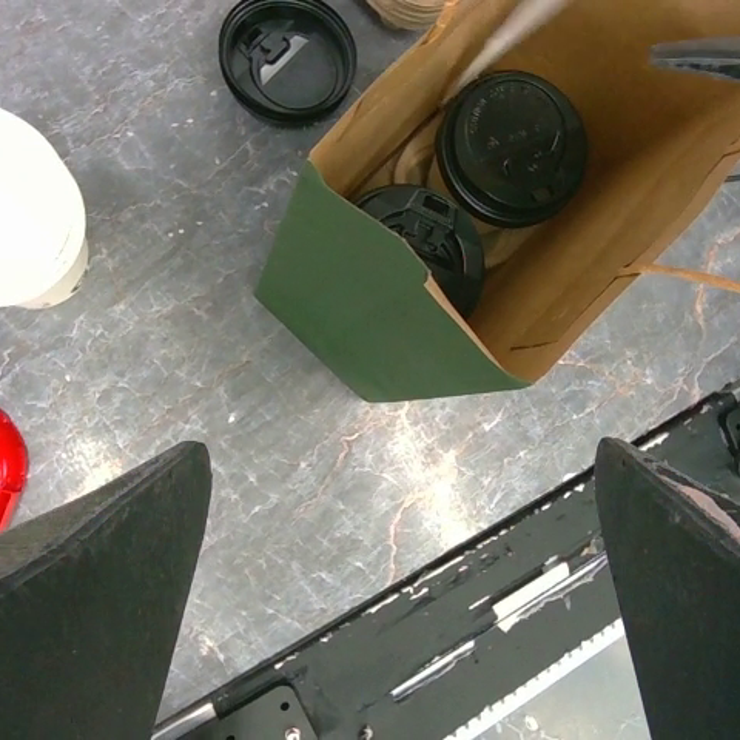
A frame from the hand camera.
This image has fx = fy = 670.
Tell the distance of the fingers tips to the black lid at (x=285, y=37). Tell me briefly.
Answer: 41.1 cm from the fingertips.
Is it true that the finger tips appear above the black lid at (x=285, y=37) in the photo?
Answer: No.
